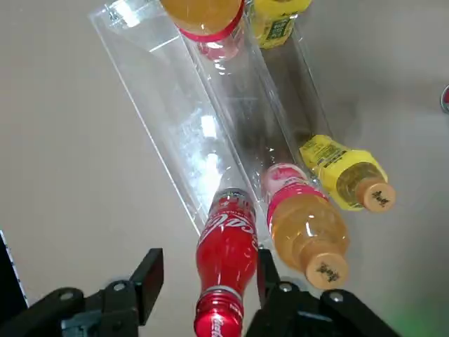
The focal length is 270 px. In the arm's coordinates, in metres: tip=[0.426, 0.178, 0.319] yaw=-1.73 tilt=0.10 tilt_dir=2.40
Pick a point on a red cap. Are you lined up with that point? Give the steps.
Red cap: at (219, 322)
Where the gripper would land: (227, 195)
Offset right in the picture ≈ 0.005 m (measured parallel to the ground, though from here the point appears left of the landing spot)
Offset up in the picture ≈ -0.027 m
Picture right, in the arm's axes = (cos(yaw), sin(yaw)) = (cos(-1.73), sin(-1.73)) = (-0.159, -0.987)
Picture up, in the arm's axes = (-sin(yaw), cos(yaw)) = (0.987, -0.159)
Move = offset right × picture right + offset up × picture up = 0.005 × (-0.159, -0.987) + (-0.027) × (0.987, -0.159) = (-0.027, -0.001) m
New position = tip + move = (0.426, 0.178) + (-0.027, -0.001) = (0.399, 0.177) m
Distance to move = √((-0.027)² + (-0.001)²) = 0.027 m
Lined up (within 0.02 m)? 0.027 ≥ 0.02, so no
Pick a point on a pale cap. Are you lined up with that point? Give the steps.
Pale cap: at (326, 269)
Where the gripper would land: (227, 195)
Offset right in the picture ≈ 0.074 m
Offset up in the picture ≈ -0.021 m
Picture right, in the arm's axes = (cos(yaw), sin(yaw)) = (cos(-1.73), sin(-1.73)) = (-0.159, -0.987)
Picture up, in the arm's axes = (-sin(yaw), cos(yaw)) = (0.987, -0.159)
Move = offset right × picture right + offset up × picture up = 0.074 × (-0.159, -0.987) + (-0.021) × (0.987, -0.159) = (-0.032, -0.070) m
New position = tip + move = (0.426, 0.178) + (-0.032, -0.070) = (0.394, 0.108) m
Distance to move = √((-0.032)² + (-0.070)²) = 0.077 m
Lined up (within 0.02 m)? 0.077 ≥ 0.02, so no
